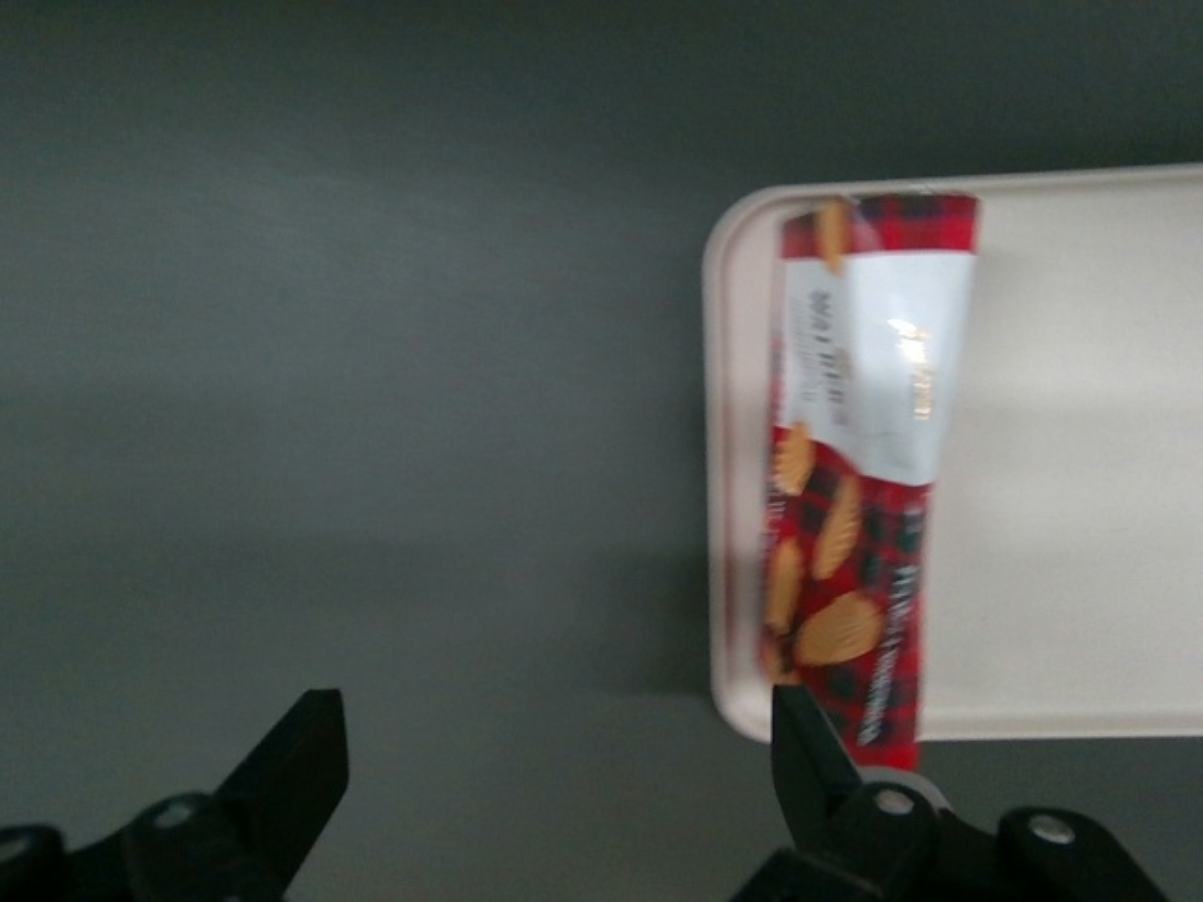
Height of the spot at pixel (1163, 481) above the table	0.000 meters.
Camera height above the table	0.337 meters.
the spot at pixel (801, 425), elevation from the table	0.076 meters.
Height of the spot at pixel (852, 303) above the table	0.116 meters.
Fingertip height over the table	0.190 meters.
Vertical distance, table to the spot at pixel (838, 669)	0.096 meters.
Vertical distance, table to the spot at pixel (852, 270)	0.116 meters.
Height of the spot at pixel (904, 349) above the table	0.125 meters.
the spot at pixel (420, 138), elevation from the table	0.000 meters.
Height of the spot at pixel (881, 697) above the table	0.103 meters.
